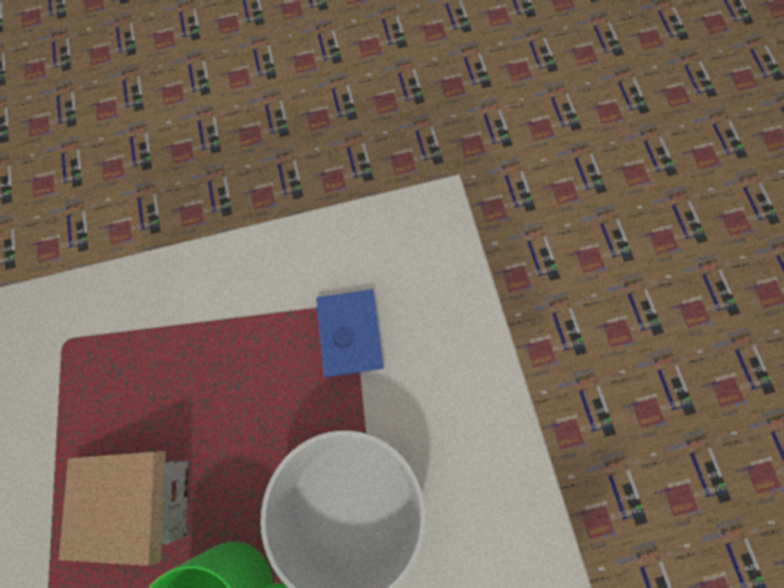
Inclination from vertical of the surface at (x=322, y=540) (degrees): 90 degrees
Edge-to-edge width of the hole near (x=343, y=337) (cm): 2.5 cm
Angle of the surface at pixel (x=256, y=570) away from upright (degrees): 1 degree
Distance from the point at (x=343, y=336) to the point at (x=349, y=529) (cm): 20.4 cm
